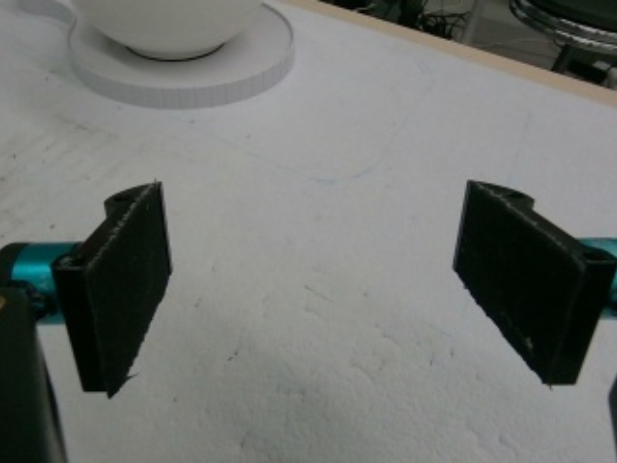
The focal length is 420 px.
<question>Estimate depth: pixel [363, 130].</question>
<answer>~26.6 centimetres.</answer>
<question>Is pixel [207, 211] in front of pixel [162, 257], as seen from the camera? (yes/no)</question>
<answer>No.</answer>
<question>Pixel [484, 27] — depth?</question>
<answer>~196.4 centimetres.</answer>
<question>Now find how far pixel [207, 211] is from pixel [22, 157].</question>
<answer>~11.2 centimetres.</answer>
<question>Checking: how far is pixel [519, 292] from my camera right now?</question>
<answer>~8.9 centimetres.</answer>
